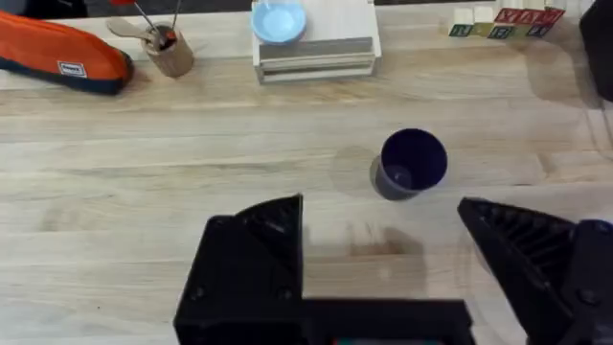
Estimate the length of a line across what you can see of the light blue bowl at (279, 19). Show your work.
Real size ≈ 7.8 cm
Opposite edges: (251, 22), (306, 22)
Apparent size = 306 − 251 = 55 px
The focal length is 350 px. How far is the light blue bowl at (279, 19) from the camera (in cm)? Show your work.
Depth = focal length × real size / apparent size = 350 × 7.8 / 55 = 49.6 cm
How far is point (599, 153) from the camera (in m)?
0.502
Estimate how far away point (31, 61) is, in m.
0.522
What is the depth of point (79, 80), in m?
0.530
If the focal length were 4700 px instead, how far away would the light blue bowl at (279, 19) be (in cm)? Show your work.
Depth = focal length × real size / apparent size = 4700 × 7.8 / 55 = 666.5 cm
